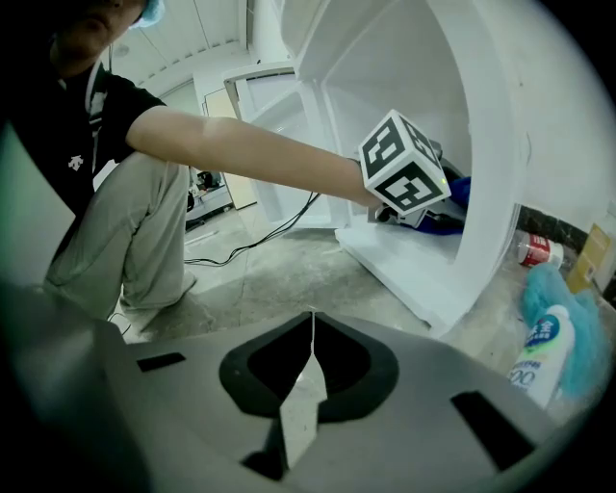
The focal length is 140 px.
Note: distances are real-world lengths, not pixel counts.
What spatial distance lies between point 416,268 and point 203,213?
284.8 cm

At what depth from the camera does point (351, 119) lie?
23.3 centimetres

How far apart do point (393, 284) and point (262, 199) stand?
1.516 ft

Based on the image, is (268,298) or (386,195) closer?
(386,195)

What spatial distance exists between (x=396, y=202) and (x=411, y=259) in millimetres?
101

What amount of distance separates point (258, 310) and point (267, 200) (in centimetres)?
36.5

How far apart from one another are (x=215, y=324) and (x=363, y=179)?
37.4 cm

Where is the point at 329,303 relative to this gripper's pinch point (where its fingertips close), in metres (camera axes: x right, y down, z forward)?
(0.042, 0.051, 0.133)

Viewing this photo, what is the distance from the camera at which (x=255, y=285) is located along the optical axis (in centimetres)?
33.7

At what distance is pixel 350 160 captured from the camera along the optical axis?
0.171 meters

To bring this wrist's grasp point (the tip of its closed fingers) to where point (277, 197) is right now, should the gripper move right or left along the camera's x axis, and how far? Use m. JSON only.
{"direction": "left", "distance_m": 0.105}

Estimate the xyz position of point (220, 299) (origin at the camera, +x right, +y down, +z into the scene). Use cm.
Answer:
(-22.3, 14.2, 31.9)

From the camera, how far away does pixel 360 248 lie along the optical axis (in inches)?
10.75

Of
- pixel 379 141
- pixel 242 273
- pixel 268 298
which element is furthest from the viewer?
pixel 242 273

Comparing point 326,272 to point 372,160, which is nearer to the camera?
point 372,160

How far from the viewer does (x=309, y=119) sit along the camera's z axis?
0.817 feet

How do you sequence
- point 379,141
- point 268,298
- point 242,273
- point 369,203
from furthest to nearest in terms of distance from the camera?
point 242,273, point 268,298, point 369,203, point 379,141

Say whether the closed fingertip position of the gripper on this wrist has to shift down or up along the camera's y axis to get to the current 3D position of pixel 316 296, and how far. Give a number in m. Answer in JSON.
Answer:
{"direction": "down", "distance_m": 0.046}

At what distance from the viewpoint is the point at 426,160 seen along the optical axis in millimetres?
97

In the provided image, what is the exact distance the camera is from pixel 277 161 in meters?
0.158

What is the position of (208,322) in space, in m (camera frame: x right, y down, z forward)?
(-0.223, 0.173, 0.259)

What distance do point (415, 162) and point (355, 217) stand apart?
23.4 cm

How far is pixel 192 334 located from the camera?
232 mm

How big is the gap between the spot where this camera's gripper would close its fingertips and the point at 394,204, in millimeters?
154

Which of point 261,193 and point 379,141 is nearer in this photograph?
point 379,141

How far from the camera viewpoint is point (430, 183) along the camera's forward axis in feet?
0.353

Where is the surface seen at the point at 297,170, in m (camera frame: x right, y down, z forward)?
(-0.014, -0.088, 0.164)
